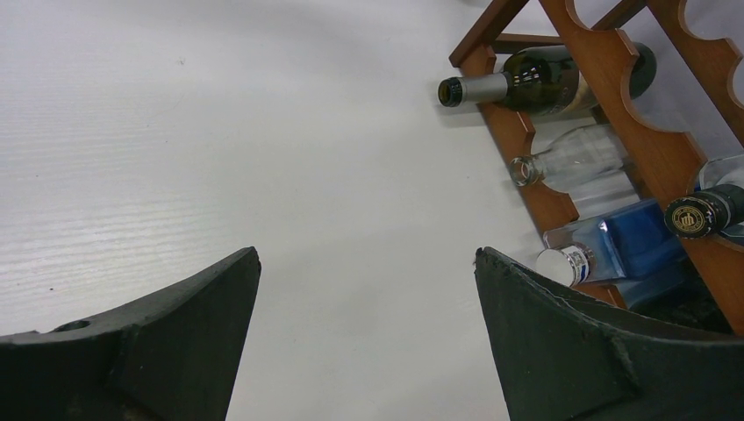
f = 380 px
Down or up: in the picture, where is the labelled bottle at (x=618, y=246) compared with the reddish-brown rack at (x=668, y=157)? Down.
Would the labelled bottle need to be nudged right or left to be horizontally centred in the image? Left.
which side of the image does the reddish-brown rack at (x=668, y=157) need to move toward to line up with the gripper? Left.
